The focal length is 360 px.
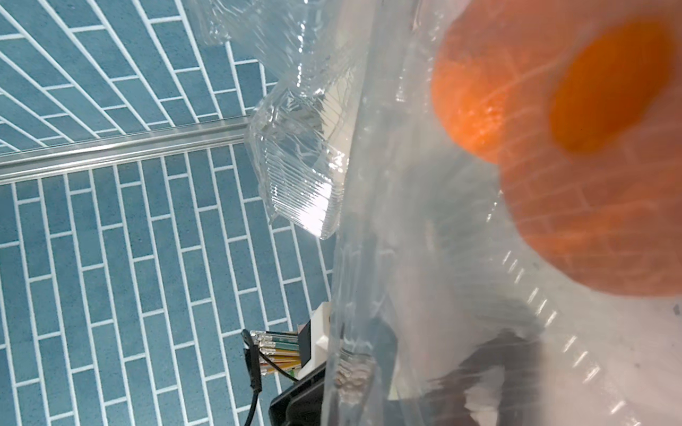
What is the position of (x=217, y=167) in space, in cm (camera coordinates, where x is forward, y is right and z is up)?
(67.4, -22.9, 7.4)

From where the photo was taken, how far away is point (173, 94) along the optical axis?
560 mm

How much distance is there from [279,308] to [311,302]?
0.190 feet

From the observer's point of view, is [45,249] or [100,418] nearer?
[100,418]

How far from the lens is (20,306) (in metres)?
0.576

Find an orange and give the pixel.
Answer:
(598, 120)

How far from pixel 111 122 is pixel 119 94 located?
7.9cm

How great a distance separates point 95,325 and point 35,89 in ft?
1.129

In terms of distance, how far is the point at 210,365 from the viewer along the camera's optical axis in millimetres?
598

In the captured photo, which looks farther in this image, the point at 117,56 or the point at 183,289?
the point at 183,289

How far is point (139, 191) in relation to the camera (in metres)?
0.644

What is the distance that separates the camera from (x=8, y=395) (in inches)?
21.44

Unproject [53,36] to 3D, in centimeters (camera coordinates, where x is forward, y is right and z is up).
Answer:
(41.1, -31.4, 17.7)

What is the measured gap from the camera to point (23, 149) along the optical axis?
59.4 cm

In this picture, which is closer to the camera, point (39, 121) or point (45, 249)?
point (39, 121)

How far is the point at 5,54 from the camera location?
41.8 centimetres

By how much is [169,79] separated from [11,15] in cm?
17.3

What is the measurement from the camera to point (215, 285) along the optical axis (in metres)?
0.629
